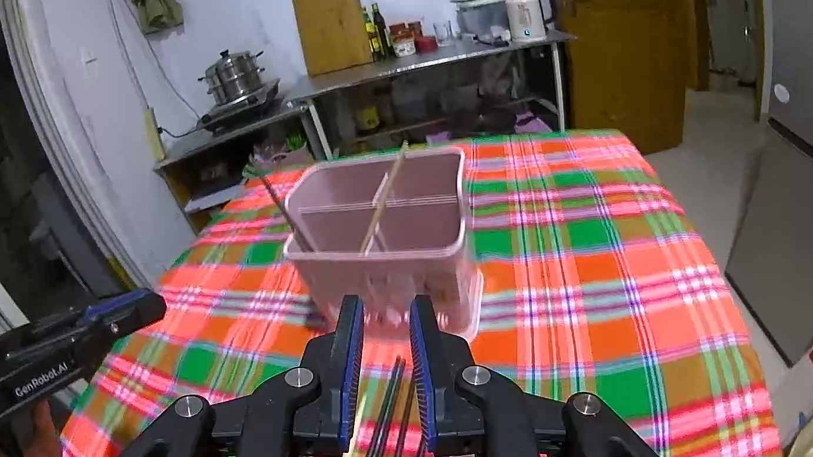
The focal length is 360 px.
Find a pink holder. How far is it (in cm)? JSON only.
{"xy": [386, 257], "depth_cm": 25.6}
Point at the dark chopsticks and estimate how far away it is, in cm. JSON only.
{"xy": [376, 449], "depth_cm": 23.5}
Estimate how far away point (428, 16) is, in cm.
153.4
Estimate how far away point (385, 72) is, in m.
1.287
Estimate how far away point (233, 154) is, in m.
1.523
